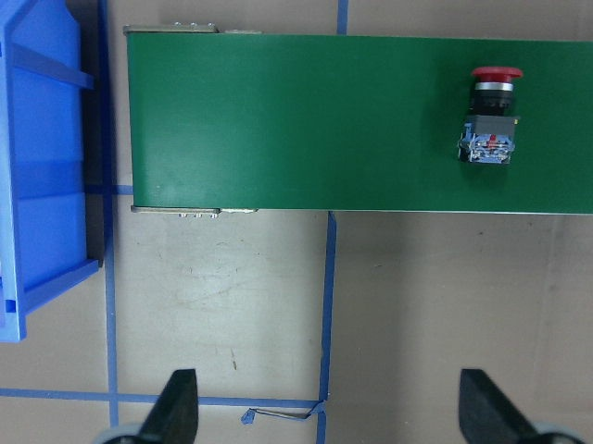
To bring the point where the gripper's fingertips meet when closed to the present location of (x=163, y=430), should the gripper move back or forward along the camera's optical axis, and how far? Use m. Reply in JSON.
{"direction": "back", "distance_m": 0.049}

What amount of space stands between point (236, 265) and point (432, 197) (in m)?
0.215

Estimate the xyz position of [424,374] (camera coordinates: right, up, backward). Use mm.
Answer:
(142, -170, -486)

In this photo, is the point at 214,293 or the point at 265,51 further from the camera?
the point at 214,293

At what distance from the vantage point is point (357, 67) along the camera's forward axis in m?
0.371

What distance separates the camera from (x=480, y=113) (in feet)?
1.178

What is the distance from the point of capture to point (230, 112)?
0.375 meters

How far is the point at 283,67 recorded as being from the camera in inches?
14.57

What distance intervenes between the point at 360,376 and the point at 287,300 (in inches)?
4.82

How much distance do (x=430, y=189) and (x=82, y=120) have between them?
1.158ft

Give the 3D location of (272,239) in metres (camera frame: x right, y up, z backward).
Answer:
(-0.028, -0.017, -0.462)

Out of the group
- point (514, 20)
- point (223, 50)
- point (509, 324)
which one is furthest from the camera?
point (509, 324)

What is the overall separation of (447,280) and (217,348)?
26.5cm

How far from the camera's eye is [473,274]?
0.468 meters

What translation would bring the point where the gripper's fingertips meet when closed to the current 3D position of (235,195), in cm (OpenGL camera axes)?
(-6.9, 8.3, -22.4)

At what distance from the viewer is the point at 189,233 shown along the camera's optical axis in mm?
461

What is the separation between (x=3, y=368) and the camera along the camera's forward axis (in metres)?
0.484

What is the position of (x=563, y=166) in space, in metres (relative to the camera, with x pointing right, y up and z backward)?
(0.238, 0.051, -0.385)

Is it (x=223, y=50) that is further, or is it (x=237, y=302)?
(x=237, y=302)

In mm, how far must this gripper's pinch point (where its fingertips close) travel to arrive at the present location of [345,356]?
338

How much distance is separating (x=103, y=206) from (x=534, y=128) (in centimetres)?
42.9

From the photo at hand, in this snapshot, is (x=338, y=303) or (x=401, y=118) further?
(x=338, y=303)

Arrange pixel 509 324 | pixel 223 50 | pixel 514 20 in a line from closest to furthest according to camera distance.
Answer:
pixel 223 50
pixel 514 20
pixel 509 324

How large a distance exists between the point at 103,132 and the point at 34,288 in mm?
174

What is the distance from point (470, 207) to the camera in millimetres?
389

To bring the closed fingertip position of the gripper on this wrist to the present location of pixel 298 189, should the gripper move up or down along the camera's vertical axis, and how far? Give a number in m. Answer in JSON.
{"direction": "up", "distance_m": 0.089}

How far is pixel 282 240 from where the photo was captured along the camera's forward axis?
46.3cm
